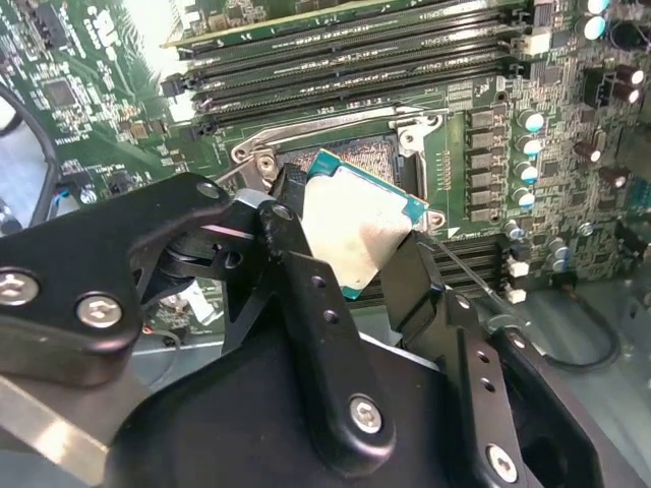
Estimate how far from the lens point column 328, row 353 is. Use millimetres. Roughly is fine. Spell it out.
sixty-nine millimetres
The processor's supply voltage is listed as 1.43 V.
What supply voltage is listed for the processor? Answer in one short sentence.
The processor's listed supply voltage is 1.43 V.
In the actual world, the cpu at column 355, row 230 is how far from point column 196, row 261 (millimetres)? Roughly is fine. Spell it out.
sixty-two millimetres
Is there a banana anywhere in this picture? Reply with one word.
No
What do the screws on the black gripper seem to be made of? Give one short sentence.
They seem to be made of shiny silver metal.
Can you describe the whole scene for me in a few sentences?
A black robotic gripper is holding a computer processor over a green circuit board. Below the chip is an open socket with a metal frame, and long memory slots lie on either side of it. The rest of the board is crowded with small electronic components, and a few cables are visible around it.
